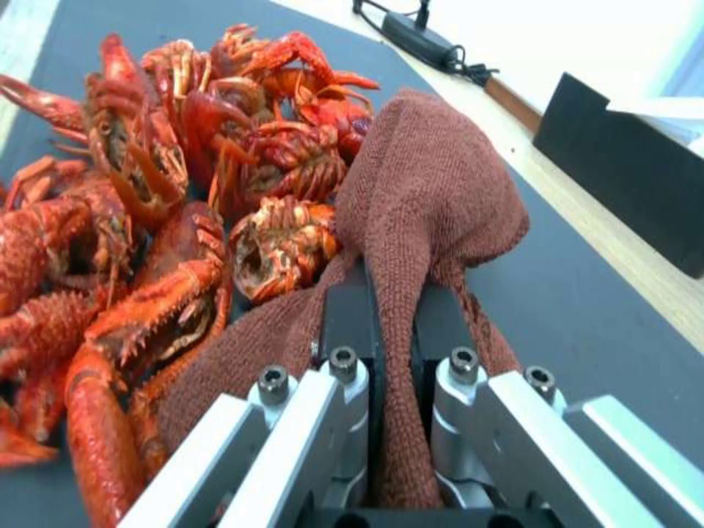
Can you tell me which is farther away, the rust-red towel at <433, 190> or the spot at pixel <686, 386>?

the spot at pixel <686, 386>

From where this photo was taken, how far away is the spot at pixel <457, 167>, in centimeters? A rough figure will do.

13 centimeters

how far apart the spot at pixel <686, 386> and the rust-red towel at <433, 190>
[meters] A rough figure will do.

0.23 meters

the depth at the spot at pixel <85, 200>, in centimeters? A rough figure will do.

14 centimeters

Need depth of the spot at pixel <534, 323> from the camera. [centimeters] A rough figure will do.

21 centimeters

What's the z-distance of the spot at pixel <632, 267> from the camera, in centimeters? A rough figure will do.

34 centimeters

